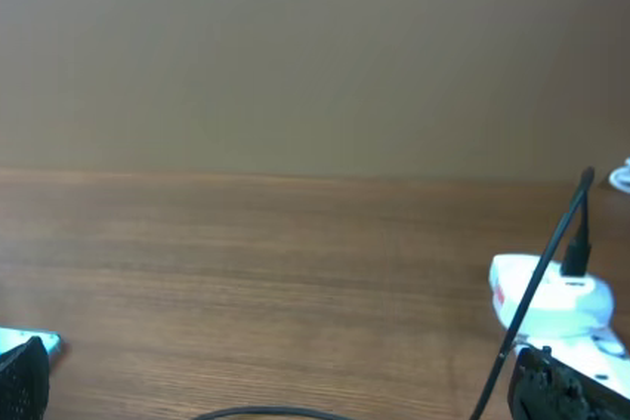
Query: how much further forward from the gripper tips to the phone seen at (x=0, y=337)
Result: 21.2 centimetres in the pointing direction.
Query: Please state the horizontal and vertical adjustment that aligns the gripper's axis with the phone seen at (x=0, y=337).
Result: Shift 21.6 centimetres left and 18.0 centimetres down.
